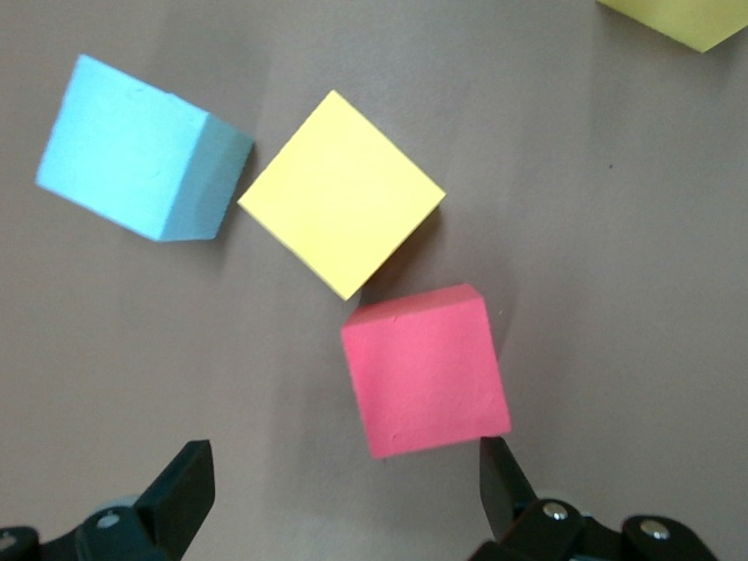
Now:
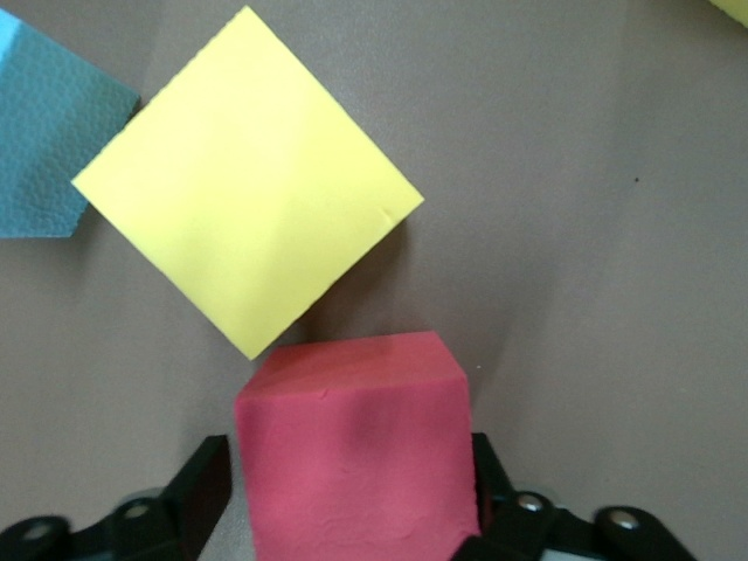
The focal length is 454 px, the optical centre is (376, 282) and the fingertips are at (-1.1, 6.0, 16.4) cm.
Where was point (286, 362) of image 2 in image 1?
[369, 308]
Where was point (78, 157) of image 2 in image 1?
[222, 185]
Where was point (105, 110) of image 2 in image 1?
[238, 153]
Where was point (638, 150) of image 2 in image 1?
[610, 144]
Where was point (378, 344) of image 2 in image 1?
[427, 294]
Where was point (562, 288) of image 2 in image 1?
[559, 251]
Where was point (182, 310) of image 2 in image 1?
[290, 284]
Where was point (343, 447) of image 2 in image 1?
[407, 349]
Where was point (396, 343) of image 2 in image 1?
[439, 293]
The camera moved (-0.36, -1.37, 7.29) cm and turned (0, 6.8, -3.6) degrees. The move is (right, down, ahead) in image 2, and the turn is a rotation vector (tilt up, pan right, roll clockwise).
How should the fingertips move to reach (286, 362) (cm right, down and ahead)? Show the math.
Same point in image 1: (369, 308)
Lens distortion: small
Corrected for the turn = (369, 308) rotated by (0, -6.8, 3.6) degrees = (313, 306)
Disparity in y = 306 − 362 = -56 px
Pixels from centre = 306 − 282 = 24 px
Depth = (focal length × move down − pixels from centre × move ahead) ÷ disparity = (454 × (-1.37) − 24 × 7.29) ÷ (-56) = (-621.98 − 174.96) ÷ (-56) = -796.94 ÷ (-56) = 14.2 cm
Right of the camera = (x − centre x) × depth ÷ focal length = (286 − 376) × 14.2 ÷ 454 = -2.8 cm
Down from the camera = (y − centre y) × depth ÷ focal length = (362 − 282) × 14.2 ÷ 454 = 2.5 cm
From the fingertips = (right, down, depth) − fingertips = (-2.8, 2.5, 14.2) − (-1.1, 6.0, 16.4) = (-1.7, -3.5, -2.2) cm
Between the fingers? no
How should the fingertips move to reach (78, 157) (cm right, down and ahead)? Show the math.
Same point in image 1: (222, 185)
Lens distortion: small
Corrected for the turn = (222, 185) rotated by (0, -6.8, 3.6) degrees = (166, 169)
Disparity in x = 166 − 78 = 88 px
Pixels from centre = 166 − 376 = -210 px
Depth = (focal length × move right − pixels from centre × move ahead) ÷ disparity = (454 × (-0.36) − (-210) × 7.29) ÷ 88 = (-163.44 − (-1530.9)) ÷ 88 = 1367.46 ÷ 88 = 15.5 cm
Right of the camera ≈ -10.3 cm
Down from the camera ≈ -4.4 cm
From the fingertips = (right, down, depth) − fingertips = (-10.3, -4.4, 15.5) − (-1.1, 6.0, 16.4) = (-9.2, -10.4, -0.9) cm
Between the fingers? no
